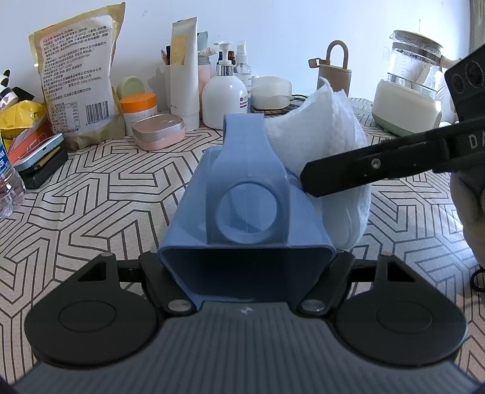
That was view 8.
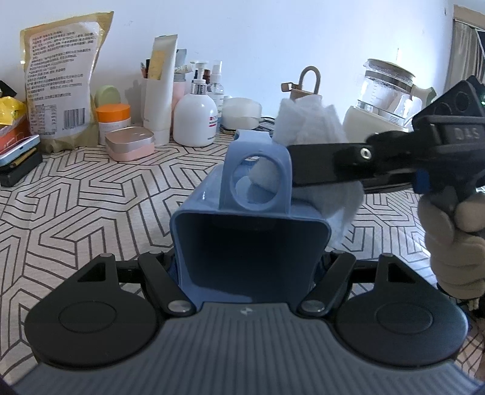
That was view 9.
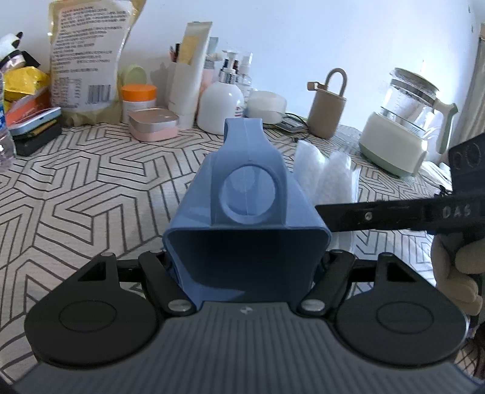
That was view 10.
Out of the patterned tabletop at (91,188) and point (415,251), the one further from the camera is point (415,251).
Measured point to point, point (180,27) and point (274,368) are 20in apart.
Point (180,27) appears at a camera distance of 14in.
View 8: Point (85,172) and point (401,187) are 16in apart.
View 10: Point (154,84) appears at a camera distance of 16in.
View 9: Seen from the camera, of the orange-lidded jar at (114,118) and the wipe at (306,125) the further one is the orange-lidded jar.
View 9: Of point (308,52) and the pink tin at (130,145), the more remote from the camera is point (308,52).
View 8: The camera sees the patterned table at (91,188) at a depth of 8in.
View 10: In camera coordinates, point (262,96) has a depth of 16in.
